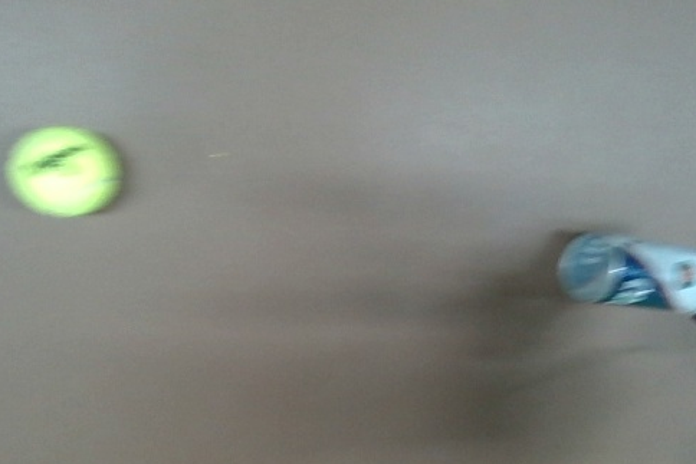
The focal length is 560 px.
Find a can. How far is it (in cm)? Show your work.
Pixel: (604, 269)
Opposite edges: (659, 308), (666, 245)
Apparent span = sqrt((666 - 659)^2 + (308 - 245)^2) = 63 px
Actual span ≈ 6.7 cm
Distance = focal length * actual span / apparent span = 560 * 6.7 / 63 = 59.6 cm
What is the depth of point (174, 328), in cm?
52.8
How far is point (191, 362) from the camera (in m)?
0.543
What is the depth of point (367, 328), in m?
0.581
